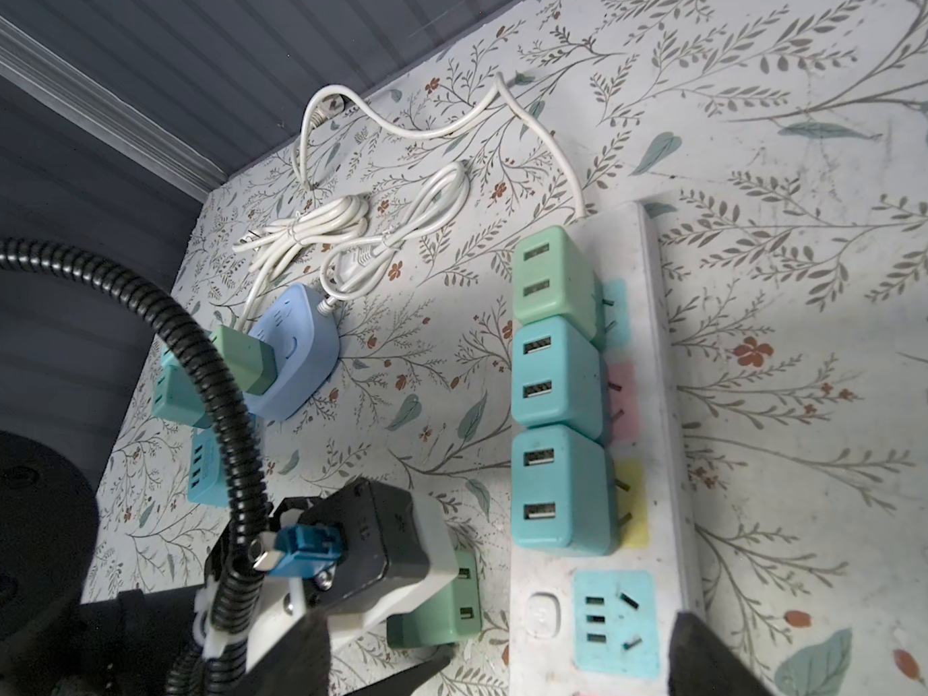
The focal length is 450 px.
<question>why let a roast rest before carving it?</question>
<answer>Resting helps the meat hold on to more of its juices when it's cut.</answer>
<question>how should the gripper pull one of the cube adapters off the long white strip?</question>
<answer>Grip it by its sides and pull straight out while keeping the strip from moving.</answer>
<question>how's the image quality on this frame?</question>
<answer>a bit soft, but well lit and readable</answer>
<question>Does the free blue socket at [615, 625] measure less than 2 centimetres from side to side? (yes/no)</question>
<answer>no</answer>
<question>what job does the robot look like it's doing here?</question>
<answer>plugging or unplugging USB adapters</answer>
